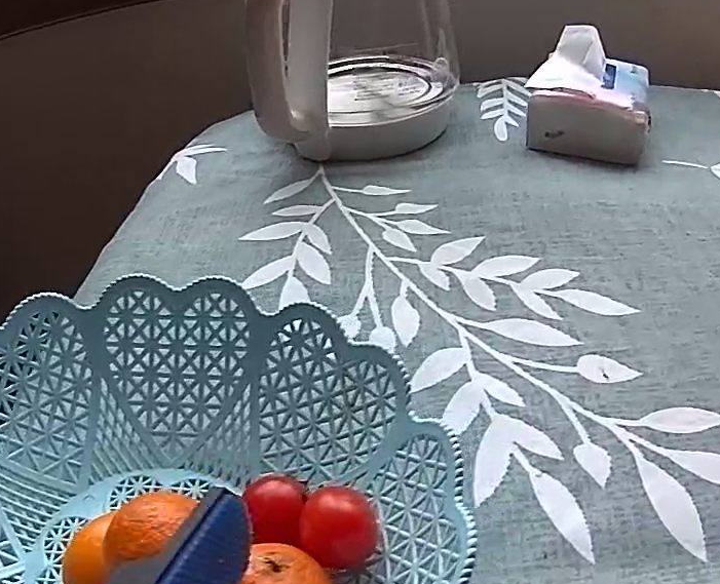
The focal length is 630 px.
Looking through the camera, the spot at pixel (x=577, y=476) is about 23.0 centimetres away.
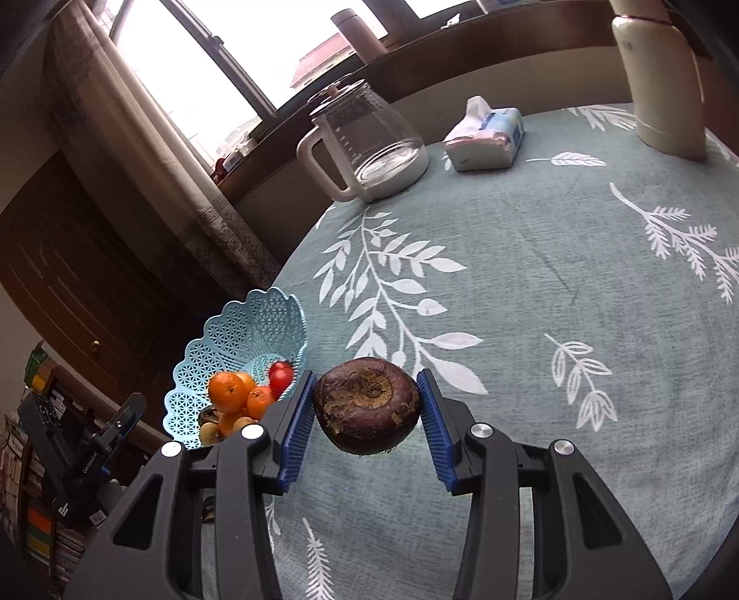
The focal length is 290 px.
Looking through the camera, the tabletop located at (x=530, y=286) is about 19.8 centimetres away.
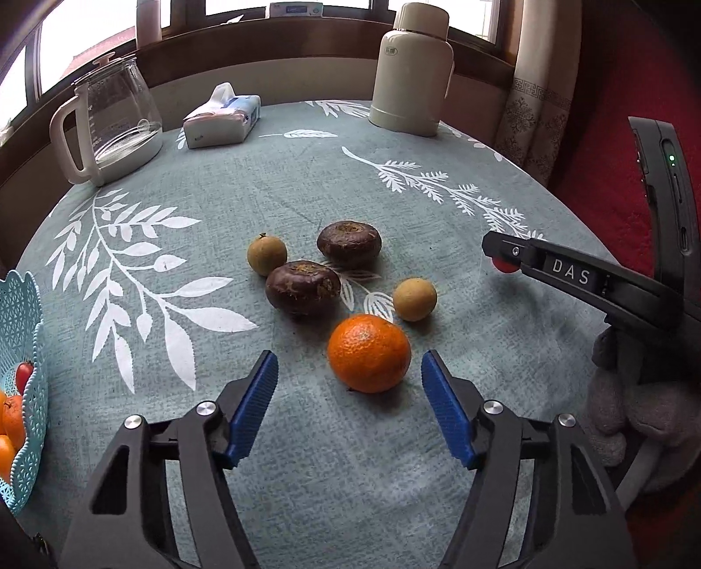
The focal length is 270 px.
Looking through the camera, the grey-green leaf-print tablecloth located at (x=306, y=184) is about 24.8 centimetres away.
